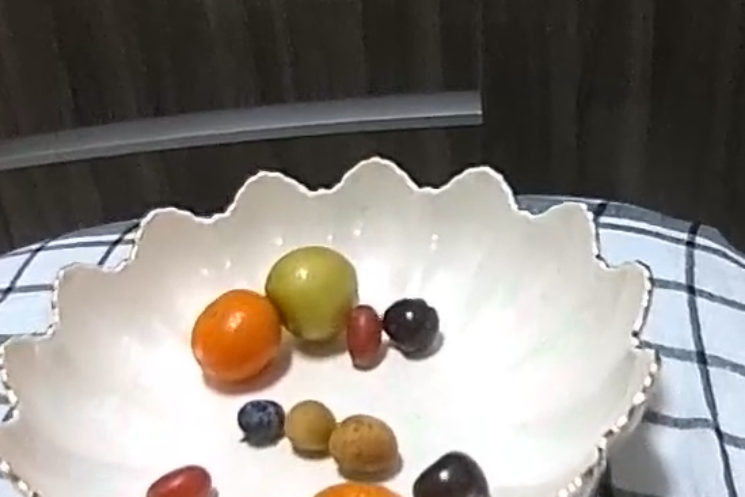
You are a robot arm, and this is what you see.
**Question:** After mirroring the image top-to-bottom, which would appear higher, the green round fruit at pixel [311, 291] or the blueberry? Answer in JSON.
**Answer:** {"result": "the blueberry"}

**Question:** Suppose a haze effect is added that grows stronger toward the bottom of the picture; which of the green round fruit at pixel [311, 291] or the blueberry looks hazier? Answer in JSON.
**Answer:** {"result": "the blueberry"}

